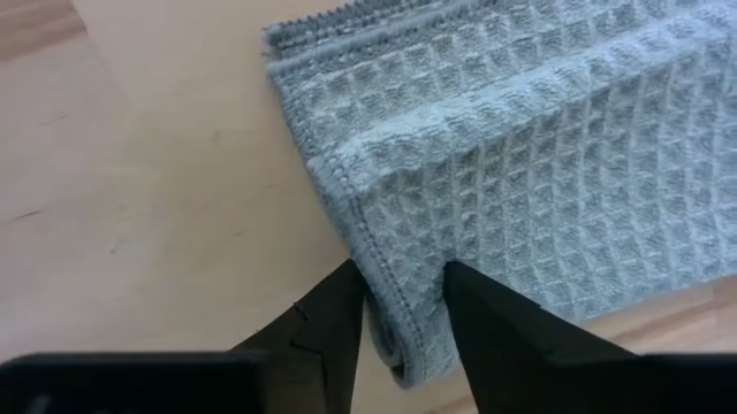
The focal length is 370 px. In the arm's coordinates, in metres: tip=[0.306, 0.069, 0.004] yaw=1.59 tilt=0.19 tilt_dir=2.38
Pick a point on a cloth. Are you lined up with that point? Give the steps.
Cloth: pixel (403, 311)
Where the gripper would land: (406, 275)
Gap right in the picture ~ -0.004 m
Gap up in the picture ~ -0.004 m
Picture right, in the arm's axes = (cos(yaw), sin(yaw)) = (cos(1.59), sin(1.59)) = (-0.019, 1.000)
Picture up, in the arm's axes = (-sin(yaw), cos(yaw)) = (-1.000, -0.019)
Move = gap right * picture right + gap up * picture up = -0.004 * (-0.019, 1.000) + (-0.004) * (-1.000, -0.019) = (0.004, -0.004) m
Target = tip + move = (0.306, 0.069) + (0.004, -0.004) = (0.310, 0.065) m
Distance to move = sqrt(0.004**2 + (-0.004)**2) = 0.006 m
Lined up (within 0.02 m)? 0.006 < 0.02, so yes
